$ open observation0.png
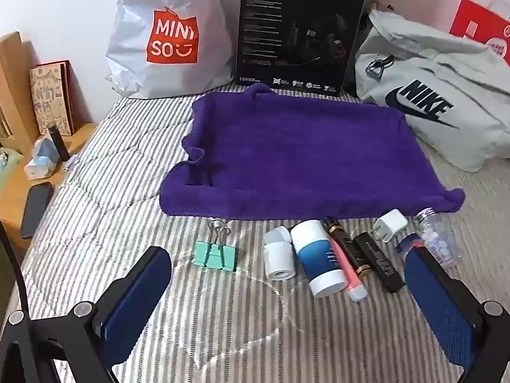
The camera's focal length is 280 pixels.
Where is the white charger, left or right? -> Right.
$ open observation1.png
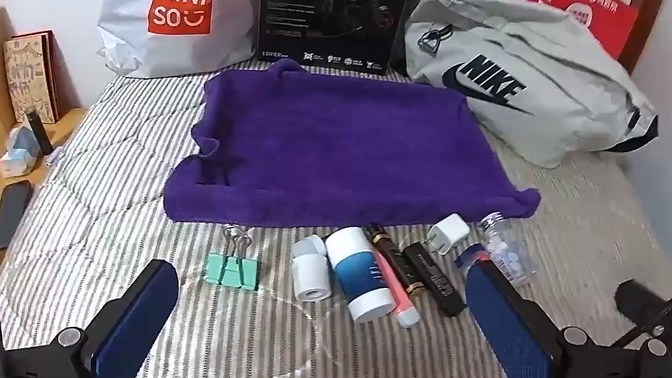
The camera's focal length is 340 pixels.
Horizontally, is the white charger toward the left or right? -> Right.
